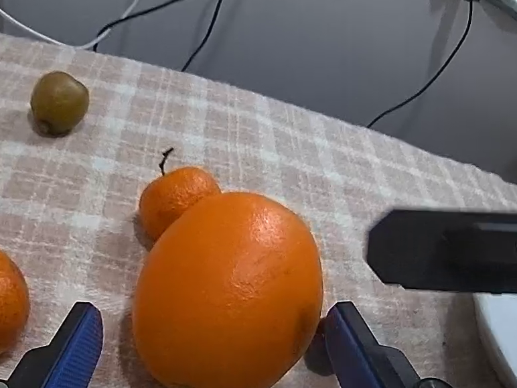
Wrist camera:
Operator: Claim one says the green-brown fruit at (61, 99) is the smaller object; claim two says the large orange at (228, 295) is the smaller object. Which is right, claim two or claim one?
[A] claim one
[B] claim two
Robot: A
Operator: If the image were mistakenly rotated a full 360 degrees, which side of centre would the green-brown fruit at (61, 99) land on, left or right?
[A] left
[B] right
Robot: A
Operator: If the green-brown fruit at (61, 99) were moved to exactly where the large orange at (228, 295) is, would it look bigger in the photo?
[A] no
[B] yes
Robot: B
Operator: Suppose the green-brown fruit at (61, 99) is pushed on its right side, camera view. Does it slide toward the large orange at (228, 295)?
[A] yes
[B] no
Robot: B
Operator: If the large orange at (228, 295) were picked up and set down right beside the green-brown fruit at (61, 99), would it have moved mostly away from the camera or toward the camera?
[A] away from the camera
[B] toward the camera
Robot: A
